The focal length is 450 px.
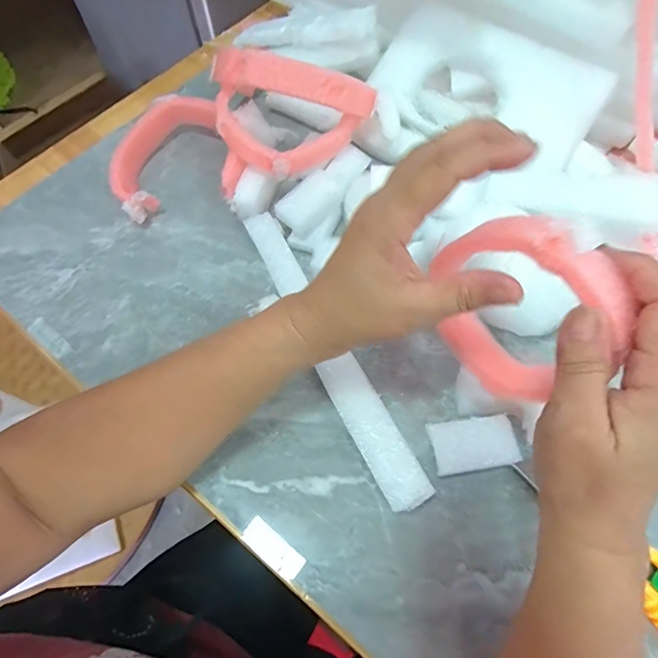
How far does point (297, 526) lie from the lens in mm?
282

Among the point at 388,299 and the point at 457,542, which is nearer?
the point at 388,299

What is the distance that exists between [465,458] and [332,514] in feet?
0.295

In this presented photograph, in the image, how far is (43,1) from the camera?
105.5cm

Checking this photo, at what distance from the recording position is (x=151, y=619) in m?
0.355

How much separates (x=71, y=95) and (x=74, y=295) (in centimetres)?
104.5

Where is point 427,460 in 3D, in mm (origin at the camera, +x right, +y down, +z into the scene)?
(65, 87, 298)

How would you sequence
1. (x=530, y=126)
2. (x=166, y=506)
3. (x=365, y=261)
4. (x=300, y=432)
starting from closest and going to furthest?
(x=365, y=261)
(x=300, y=432)
(x=530, y=126)
(x=166, y=506)

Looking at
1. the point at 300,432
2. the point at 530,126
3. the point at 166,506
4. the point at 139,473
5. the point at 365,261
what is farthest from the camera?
the point at 166,506

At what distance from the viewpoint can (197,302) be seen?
1.179ft

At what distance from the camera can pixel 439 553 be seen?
0.898 ft

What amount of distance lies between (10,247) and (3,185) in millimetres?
99

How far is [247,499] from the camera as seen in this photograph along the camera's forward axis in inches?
11.41

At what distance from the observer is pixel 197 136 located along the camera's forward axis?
1.458 ft

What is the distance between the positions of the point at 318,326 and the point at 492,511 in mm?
170

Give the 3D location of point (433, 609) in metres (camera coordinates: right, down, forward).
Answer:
(0.060, 0.163, 0.260)

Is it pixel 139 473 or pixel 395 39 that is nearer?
pixel 139 473

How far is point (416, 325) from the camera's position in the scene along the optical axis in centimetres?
21.5

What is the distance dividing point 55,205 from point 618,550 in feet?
1.557

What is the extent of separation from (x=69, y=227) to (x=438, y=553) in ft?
1.289

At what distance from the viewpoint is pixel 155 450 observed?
253 millimetres

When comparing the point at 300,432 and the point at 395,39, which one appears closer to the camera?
the point at 300,432

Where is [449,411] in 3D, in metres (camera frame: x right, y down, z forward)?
(0.084, 0.058, 0.312)
